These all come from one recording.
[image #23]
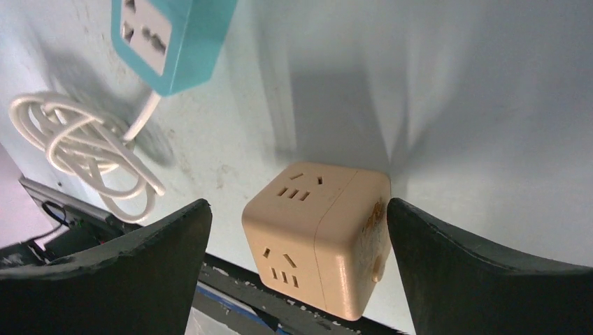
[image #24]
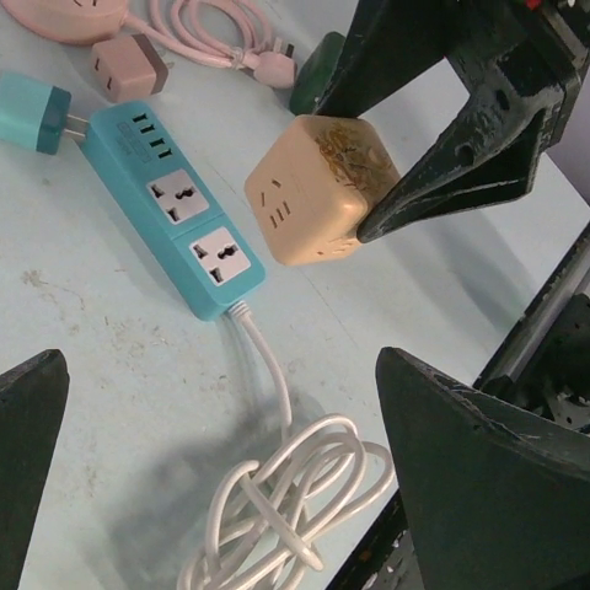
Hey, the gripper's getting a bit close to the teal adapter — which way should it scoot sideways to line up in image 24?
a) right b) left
b

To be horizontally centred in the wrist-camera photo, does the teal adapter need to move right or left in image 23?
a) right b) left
a

